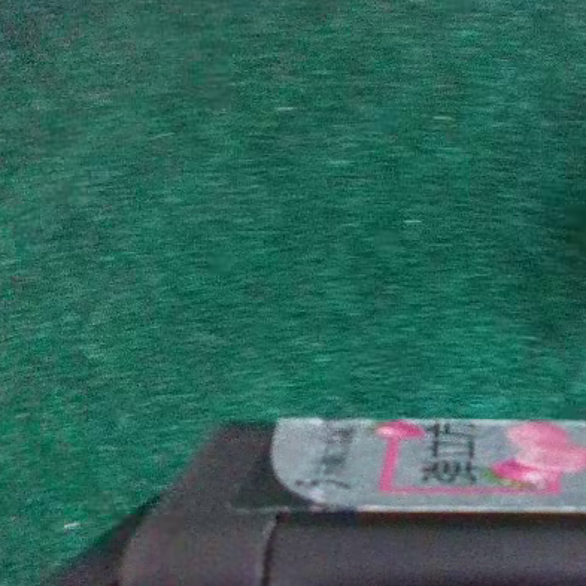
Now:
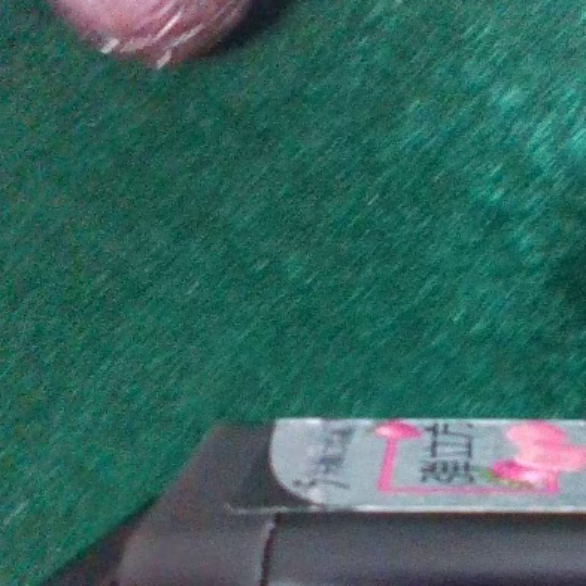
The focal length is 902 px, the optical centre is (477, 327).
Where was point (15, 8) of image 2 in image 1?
out of view
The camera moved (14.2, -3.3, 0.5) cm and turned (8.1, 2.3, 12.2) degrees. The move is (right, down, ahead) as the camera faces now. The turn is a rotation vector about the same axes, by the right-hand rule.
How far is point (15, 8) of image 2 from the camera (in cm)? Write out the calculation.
In image 1: out of view, so can't triangulate
Estimated depth: about 31.0 cm
